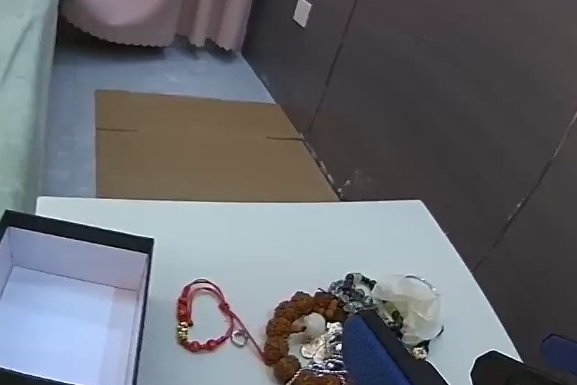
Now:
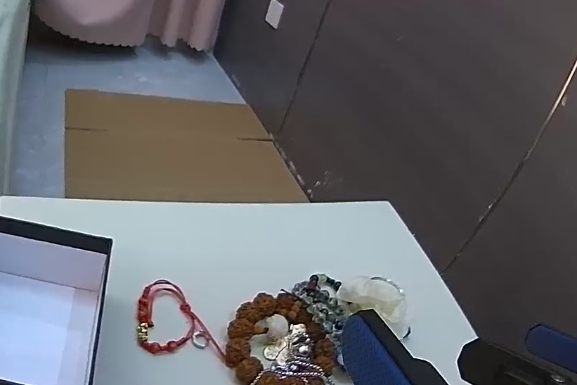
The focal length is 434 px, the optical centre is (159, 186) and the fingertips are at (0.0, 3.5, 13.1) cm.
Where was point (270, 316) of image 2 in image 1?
[308, 314]
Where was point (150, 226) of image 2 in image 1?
[188, 225]
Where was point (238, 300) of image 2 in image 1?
[276, 299]
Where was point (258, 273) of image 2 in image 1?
[295, 272]
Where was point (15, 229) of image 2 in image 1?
[56, 230]
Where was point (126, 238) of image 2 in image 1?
[166, 237]
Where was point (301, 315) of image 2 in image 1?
[338, 314]
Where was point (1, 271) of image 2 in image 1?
[42, 271]
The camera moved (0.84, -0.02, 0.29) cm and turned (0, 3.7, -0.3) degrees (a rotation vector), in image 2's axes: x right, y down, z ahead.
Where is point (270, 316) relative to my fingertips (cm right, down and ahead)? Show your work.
Match in image 1: (308, 314)
Lens distortion: too large to triangulate
Depth by eye: about 32.1 cm
Right of the camera: about 8.7 cm
Down from the camera: about 10.1 cm
Offset = (right, down, depth) - fingertips = (8.7, 10.1, 32.1) - (0.0, 3.5, 13.1) = (8.7, 6.6, 19.0) cm
Between the fingers? no
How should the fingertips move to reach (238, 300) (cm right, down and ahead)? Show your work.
Match in image 1: (276, 299)
Lens distortion: small
Without the rotation = (276, 299) rotated by (0, -3.7, 0.3) degrees = (246, 298)
Disparity in x = 246 - 238 = 8 px, too small to triangulate
Depth by eye: about 33.9 cm
Right of the camera: about 6.4 cm
Down from the camera: about 9.2 cm
Offset = (right, down, depth) - fingertips = (6.4, 9.2, 33.9) - (0.0, 3.5, 13.1) = (6.4, 5.7, 20.8) cm
Between the fingers? no
